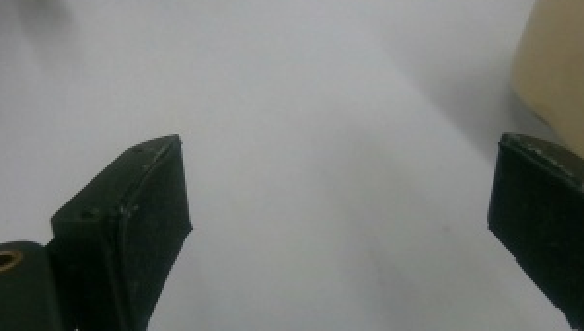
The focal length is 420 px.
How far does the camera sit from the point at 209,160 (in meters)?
0.212

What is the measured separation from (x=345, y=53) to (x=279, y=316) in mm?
137

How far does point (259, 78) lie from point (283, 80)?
0.043ft

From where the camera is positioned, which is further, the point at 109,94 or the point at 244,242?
the point at 109,94

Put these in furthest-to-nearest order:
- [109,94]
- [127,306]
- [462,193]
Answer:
[109,94]
[462,193]
[127,306]

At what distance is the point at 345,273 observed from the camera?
0.176 m

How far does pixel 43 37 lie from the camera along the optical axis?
272 millimetres

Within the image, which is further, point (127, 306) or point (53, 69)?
point (53, 69)

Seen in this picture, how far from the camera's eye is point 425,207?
18.2cm

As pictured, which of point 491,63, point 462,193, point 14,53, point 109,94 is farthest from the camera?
point 14,53

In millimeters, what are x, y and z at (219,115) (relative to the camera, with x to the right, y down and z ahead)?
(-38, -26, 222)

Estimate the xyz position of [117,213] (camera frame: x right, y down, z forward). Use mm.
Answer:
(-29, 8, 72)

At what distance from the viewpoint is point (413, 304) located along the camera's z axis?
0.165 m

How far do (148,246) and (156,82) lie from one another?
17.6cm

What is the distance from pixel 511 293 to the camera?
16.0 centimetres

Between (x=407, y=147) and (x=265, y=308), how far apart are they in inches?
3.79

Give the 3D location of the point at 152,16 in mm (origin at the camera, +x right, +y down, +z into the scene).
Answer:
(-85, -91, 264)

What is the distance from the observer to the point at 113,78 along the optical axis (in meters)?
0.247

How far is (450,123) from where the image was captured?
0.646 ft

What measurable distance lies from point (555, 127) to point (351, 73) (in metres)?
0.098

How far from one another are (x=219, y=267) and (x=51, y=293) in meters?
0.127

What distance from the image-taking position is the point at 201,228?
0.645 feet

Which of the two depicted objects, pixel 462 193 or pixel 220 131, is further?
pixel 220 131
